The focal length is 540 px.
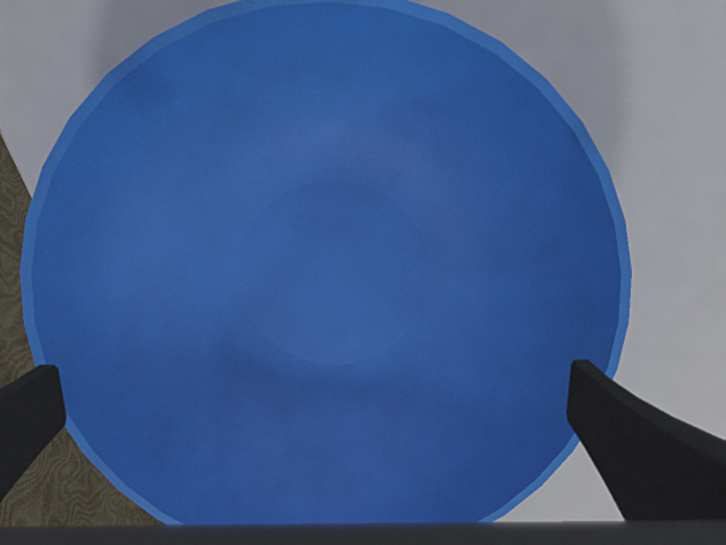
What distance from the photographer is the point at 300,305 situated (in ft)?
0.65

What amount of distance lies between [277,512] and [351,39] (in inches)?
5.98

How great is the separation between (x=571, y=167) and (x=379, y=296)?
80 mm

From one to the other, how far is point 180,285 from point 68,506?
60.1 cm

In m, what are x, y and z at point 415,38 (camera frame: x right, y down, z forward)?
(0.014, -0.061, 0.142)

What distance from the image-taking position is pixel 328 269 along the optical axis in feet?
0.64

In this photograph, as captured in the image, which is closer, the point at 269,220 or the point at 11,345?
the point at 269,220

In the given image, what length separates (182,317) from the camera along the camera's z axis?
191 millimetres

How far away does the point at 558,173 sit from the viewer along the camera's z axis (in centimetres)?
15.6

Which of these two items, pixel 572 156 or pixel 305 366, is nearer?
pixel 572 156

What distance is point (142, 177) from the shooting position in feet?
0.54

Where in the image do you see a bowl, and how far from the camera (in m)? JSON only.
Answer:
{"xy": [323, 268], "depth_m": 0.195}

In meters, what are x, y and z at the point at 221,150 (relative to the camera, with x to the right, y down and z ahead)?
(-0.045, -0.039, 0.175)

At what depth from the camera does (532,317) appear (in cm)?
18.3

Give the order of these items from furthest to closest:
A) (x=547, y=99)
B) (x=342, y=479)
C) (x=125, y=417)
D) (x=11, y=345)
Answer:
(x=11, y=345), (x=342, y=479), (x=125, y=417), (x=547, y=99)

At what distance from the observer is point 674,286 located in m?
0.20

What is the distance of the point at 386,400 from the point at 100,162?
12.6cm

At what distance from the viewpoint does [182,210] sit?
0.18 m
